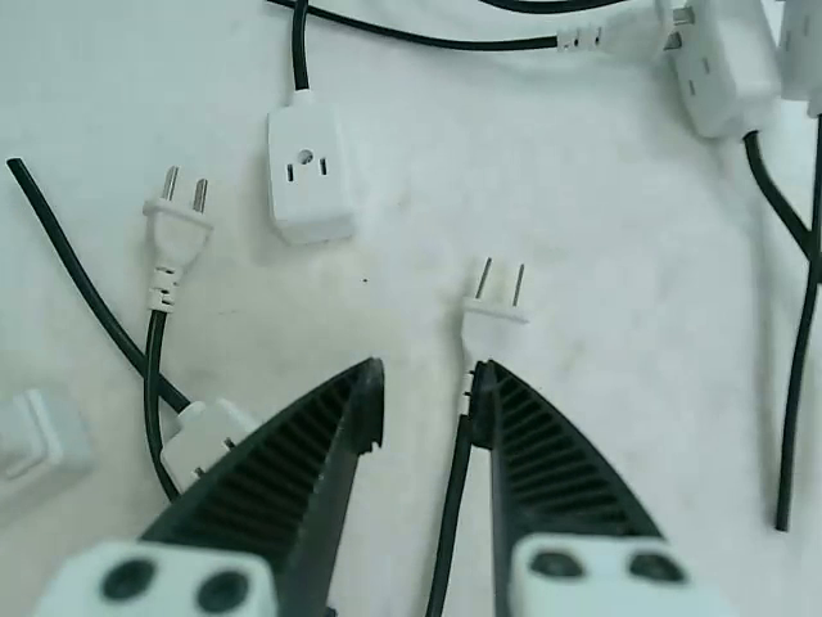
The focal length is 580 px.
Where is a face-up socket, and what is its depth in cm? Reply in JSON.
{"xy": [310, 174], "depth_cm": 20.6}
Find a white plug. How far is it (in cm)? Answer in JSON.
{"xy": [623, 34], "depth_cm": 21.5}
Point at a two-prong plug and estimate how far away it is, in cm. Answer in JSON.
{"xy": [497, 312], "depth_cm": 20.1}
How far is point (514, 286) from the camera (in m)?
0.21
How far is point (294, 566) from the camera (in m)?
0.08
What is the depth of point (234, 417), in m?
0.18
